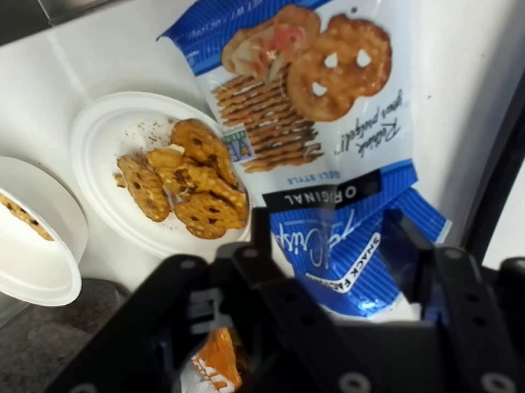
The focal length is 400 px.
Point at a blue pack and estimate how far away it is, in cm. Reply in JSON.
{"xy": [299, 61], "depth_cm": 15.7}
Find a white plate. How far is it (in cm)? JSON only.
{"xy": [124, 125], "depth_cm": 27.3}
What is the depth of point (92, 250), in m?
0.383
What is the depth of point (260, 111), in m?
0.174
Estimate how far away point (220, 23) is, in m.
0.174
